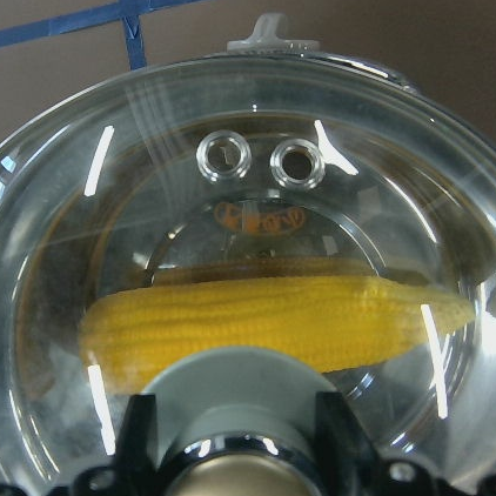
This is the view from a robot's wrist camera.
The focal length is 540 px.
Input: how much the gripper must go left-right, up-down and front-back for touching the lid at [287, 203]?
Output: right: 3.1 cm, up: 5.8 cm, forward: 10.1 cm
